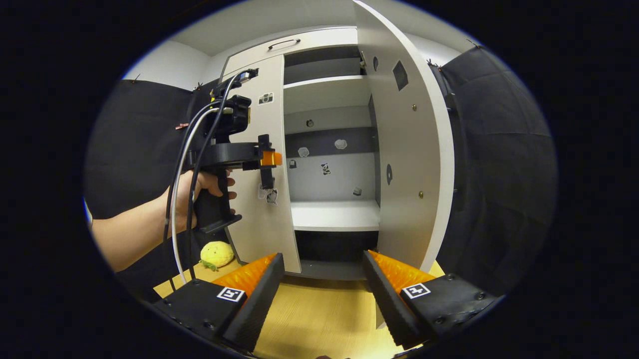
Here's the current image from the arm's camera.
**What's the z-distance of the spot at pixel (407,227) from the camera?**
16.2 cm

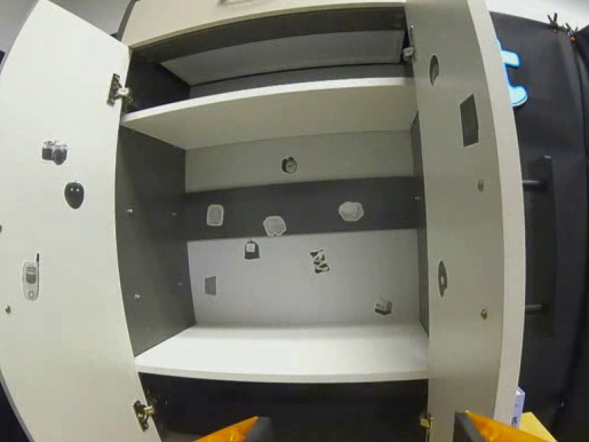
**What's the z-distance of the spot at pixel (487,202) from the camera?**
19.3 cm

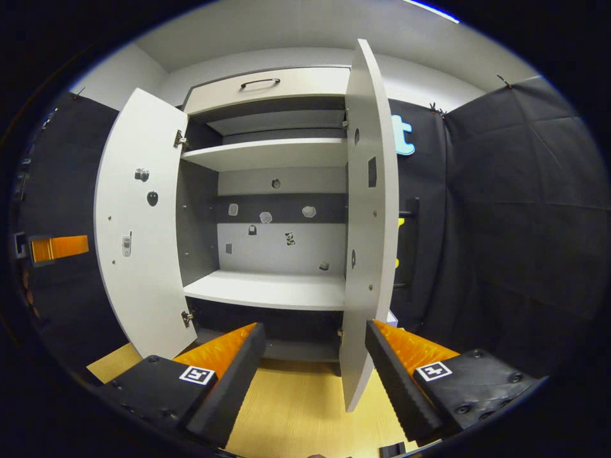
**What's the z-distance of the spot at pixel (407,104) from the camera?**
80.3 cm

